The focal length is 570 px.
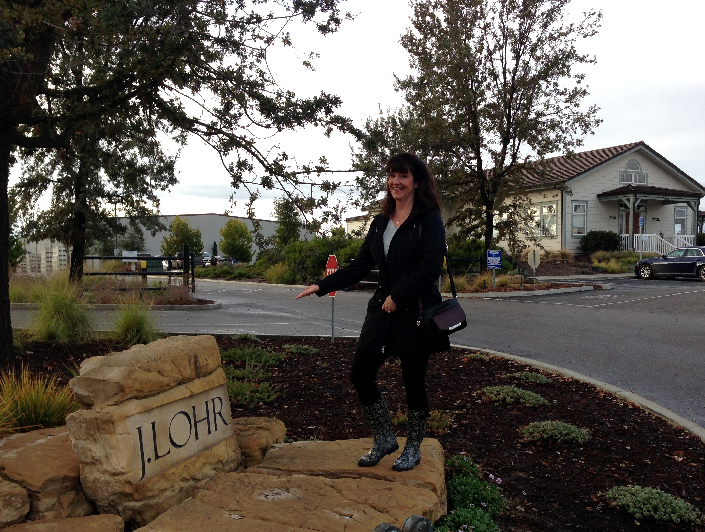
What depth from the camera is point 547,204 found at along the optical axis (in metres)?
32.4

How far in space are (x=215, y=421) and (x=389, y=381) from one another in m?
3.13

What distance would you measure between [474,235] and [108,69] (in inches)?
695

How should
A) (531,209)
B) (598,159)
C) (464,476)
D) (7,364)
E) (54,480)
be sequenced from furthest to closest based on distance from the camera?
1. (598,159)
2. (531,209)
3. (7,364)
4. (464,476)
5. (54,480)

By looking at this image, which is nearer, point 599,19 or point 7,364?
point 7,364

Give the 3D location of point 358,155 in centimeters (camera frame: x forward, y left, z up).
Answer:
(763, -8, 148)

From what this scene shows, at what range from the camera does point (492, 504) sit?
11.2 ft

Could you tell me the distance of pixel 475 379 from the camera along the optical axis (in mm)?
6574

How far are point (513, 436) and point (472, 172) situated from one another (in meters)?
17.5

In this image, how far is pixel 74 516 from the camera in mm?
2943

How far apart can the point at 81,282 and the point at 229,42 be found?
7967mm

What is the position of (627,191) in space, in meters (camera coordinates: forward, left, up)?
(31.27, -15.07, 4.08)

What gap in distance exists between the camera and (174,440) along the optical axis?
3.24 m

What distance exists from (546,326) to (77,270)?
34.1 ft

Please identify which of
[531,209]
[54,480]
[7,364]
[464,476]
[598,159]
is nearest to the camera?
[54,480]

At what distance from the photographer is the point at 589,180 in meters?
32.7

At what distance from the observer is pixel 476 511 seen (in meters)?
3.15

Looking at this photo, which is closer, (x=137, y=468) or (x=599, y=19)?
(x=137, y=468)

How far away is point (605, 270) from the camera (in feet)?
91.8

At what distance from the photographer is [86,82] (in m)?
8.62

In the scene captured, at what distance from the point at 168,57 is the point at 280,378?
141 inches

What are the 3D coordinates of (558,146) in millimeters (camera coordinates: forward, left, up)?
(19844, -7156, 4143)

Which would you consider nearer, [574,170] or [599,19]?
[599,19]
